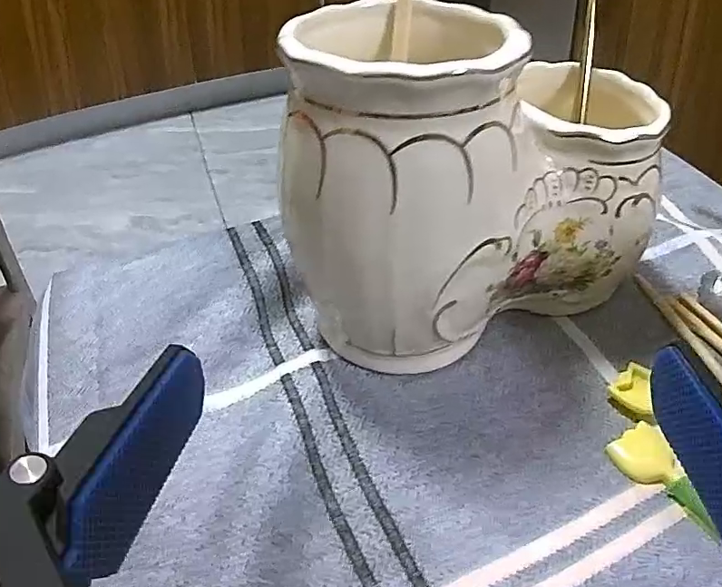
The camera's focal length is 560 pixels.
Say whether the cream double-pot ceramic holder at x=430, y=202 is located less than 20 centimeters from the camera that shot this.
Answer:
yes
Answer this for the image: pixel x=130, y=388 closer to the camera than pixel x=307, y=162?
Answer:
no
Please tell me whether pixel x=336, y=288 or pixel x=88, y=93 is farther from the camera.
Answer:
pixel x=88, y=93
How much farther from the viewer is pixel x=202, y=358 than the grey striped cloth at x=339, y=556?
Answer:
6.3 centimeters
